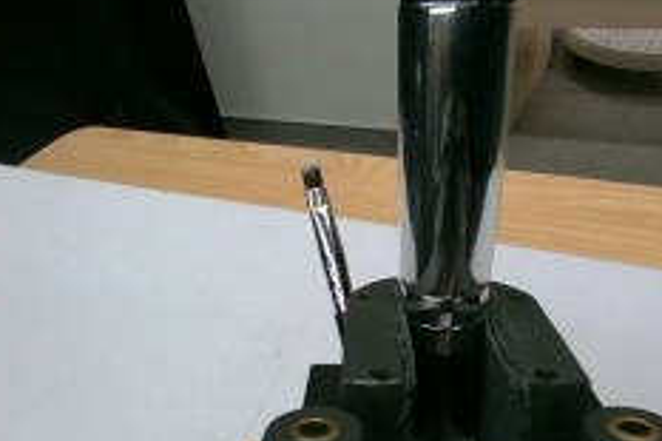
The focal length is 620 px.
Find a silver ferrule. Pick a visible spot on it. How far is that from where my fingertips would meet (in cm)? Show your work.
Where the fingertips would meet: pixel (430, 331), depth ~ 11.2 cm
Silver ferrule: pixel (456, 32), depth ~ 7.2 cm
Ahead = object depth - fingertip depth = 7.2 - 11.2 = -4.0 cm
Right of the fingertips ~ 0.0 cm
Down from the fingertips ~ -3.7 cm
Distance = sqrt(ahead**2 + right**2 + down**2) = sqrt((-4.0)**2 + 0.0**2 + (-3.7)**2) = 5.4 cm
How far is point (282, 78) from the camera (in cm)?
154.0
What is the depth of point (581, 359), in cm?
24.5
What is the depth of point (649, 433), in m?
0.069
